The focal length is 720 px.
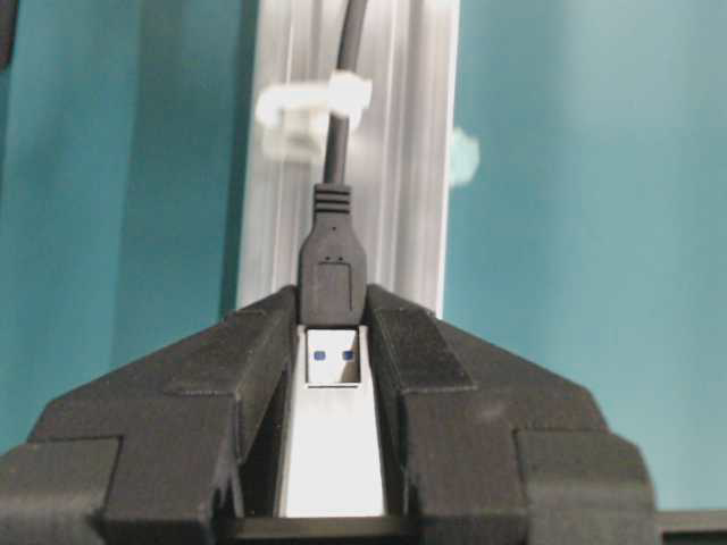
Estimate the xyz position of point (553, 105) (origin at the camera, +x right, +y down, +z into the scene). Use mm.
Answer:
(68, -55, 242)

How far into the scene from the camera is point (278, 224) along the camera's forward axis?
21.0 cm

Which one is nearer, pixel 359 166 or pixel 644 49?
pixel 359 166

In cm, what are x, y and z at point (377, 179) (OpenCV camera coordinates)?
(0.8, -2.6, 21.3)

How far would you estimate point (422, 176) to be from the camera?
21.4 cm

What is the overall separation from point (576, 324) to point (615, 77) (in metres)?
0.08

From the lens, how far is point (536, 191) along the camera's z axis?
0.786 feet

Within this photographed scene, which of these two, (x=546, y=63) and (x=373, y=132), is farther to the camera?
(x=546, y=63)

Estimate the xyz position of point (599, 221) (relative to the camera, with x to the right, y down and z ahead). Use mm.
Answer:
(83, -15, 239)

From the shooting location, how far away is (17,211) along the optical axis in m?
0.24

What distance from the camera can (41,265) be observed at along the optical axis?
0.23 m

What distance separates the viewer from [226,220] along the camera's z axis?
0.778 feet

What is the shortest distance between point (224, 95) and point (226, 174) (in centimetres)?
2.6

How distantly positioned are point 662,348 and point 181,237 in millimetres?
162

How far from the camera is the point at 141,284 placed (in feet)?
0.77

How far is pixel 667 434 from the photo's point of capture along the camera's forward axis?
9.20 inches

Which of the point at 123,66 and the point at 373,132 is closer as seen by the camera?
the point at 373,132

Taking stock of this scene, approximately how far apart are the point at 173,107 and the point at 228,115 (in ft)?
0.06

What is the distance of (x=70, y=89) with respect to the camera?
0.788 feet

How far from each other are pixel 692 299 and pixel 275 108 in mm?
149

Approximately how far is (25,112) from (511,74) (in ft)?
0.53
